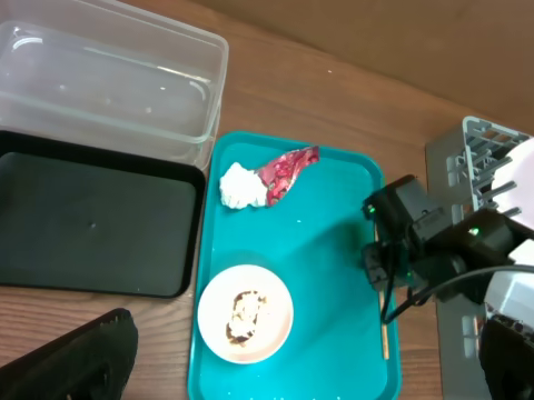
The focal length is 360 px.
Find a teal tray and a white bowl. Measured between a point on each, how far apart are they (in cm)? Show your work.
Teal tray: pixel (300, 238), depth ~ 57.0 cm
White bowl: pixel (244, 278), depth ~ 48.3 cm
Gap in the image plane ~ 8.6 cm
Depth gap = 57.0 - 48.3 = 8.7 cm
Straight-line distance = sqrt(gap in the image plane**2 + depth gap**2) = sqrt(8.6**2 + 8.7**2) = 12.2 cm
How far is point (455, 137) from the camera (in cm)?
66.1
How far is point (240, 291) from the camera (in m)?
0.48
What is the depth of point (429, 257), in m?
0.36
